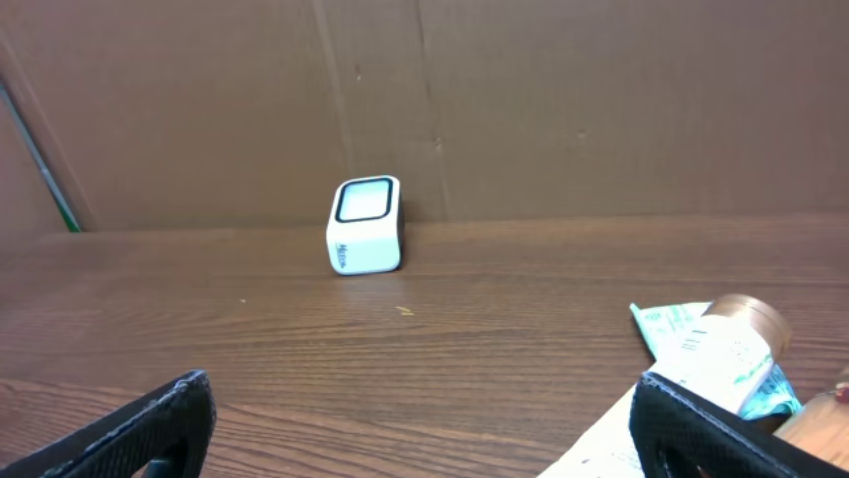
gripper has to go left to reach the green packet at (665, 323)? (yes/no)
No.
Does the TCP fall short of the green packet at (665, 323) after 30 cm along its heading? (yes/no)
No.
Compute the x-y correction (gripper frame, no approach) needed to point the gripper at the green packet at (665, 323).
19.9 cm right / 13.9 cm down.
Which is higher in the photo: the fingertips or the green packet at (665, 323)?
The green packet at (665, 323).
